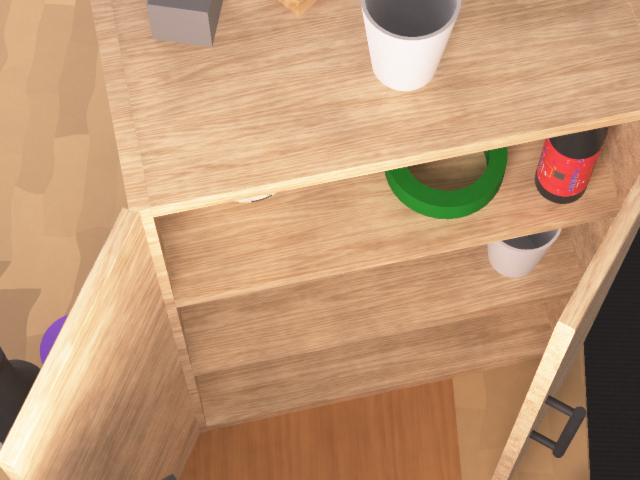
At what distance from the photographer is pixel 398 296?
1.381 m

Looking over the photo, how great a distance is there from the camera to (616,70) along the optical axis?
1.069m

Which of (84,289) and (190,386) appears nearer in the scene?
(84,289)

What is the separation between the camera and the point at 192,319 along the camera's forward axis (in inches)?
53.97

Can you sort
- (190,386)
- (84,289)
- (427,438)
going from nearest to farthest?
1. (84,289)
2. (190,386)
3. (427,438)

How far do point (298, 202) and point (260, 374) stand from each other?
36.5cm

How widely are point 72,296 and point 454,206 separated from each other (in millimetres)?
573

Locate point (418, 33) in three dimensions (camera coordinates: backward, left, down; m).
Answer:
(-1.072, -0.076, -0.159)

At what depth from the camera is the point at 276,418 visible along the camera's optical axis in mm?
1532

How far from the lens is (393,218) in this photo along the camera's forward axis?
1.217 meters

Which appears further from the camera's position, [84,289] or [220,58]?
[220,58]

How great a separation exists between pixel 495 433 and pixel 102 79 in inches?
25.38

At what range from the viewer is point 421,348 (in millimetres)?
1549

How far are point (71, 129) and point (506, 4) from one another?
2.439 feet

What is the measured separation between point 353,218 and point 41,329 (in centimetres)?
51.4

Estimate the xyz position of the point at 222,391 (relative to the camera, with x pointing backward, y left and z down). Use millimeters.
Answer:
(-1528, 107, 166)

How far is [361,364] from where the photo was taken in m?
1.541

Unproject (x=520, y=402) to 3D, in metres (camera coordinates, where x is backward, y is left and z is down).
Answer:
(-1.541, -0.222, 0.180)

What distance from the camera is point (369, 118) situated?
1052 mm

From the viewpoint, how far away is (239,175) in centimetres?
103.2

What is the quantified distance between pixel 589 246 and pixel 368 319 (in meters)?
0.226

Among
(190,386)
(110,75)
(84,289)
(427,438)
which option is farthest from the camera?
(427,438)
